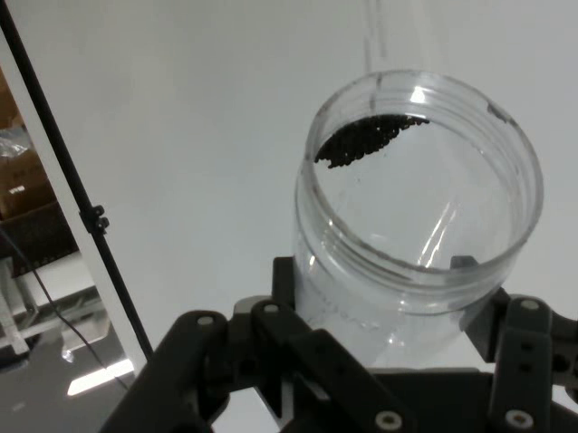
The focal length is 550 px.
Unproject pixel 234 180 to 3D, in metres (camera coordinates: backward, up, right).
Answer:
(-0.977, 0.064, -0.098)

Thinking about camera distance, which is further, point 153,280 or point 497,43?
point 153,280

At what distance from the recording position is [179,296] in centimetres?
102.7

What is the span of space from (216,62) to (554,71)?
0.549 metres

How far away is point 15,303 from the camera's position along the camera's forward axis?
126.90 inches

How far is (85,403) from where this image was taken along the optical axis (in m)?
3.110

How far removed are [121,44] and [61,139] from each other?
245mm

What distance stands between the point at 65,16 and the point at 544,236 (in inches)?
34.73

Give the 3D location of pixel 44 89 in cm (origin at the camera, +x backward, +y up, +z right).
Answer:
(-95.4, 22.0, -42.1)

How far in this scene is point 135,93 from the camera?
950 millimetres

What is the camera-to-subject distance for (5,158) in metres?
1.306

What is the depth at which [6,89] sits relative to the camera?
105.4 centimetres

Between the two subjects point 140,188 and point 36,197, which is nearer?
point 140,188

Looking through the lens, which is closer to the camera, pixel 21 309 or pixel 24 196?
pixel 24 196

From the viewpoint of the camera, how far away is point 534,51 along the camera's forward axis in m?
0.880

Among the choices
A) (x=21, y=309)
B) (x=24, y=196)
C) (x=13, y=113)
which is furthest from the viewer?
(x=21, y=309)

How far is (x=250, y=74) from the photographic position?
936 millimetres

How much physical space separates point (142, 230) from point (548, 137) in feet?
2.338

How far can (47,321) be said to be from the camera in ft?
10.615

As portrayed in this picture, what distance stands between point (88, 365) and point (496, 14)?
283.0 centimetres

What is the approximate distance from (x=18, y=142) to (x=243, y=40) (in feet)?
1.900

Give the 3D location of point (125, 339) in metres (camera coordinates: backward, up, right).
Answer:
(-0.962, -0.215, -0.285)

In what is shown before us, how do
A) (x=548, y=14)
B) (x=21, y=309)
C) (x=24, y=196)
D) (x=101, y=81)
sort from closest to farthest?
(x=548, y=14) → (x=101, y=81) → (x=24, y=196) → (x=21, y=309)
